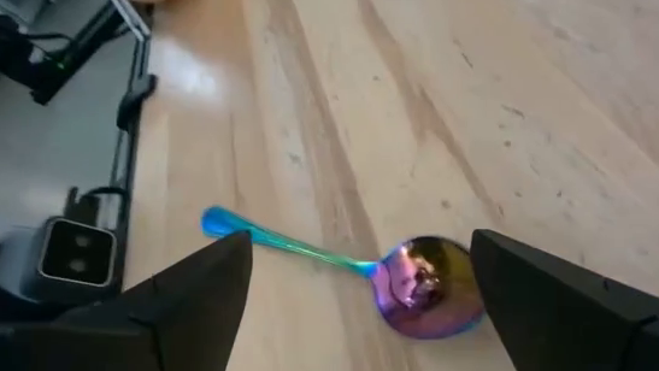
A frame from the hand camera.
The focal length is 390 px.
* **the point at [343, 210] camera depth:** 18.2 cm
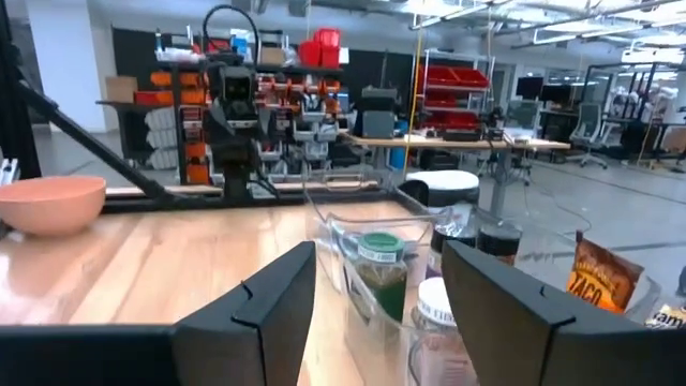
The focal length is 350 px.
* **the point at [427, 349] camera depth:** 24.0 cm
